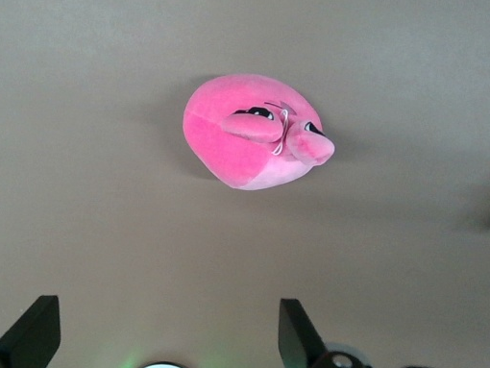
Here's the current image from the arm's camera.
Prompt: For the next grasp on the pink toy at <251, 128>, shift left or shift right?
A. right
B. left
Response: A

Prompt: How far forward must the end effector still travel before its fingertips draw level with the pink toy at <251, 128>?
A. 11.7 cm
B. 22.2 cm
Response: B

